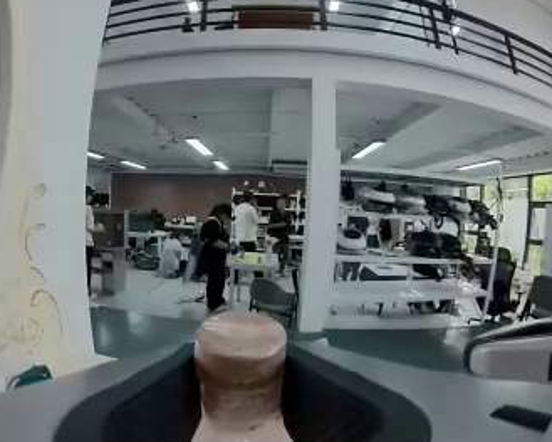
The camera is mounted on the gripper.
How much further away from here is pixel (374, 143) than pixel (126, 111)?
I'd say 1.17 meters.
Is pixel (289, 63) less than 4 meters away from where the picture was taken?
yes
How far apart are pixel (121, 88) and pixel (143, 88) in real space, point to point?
That's roughly 0.22 meters.
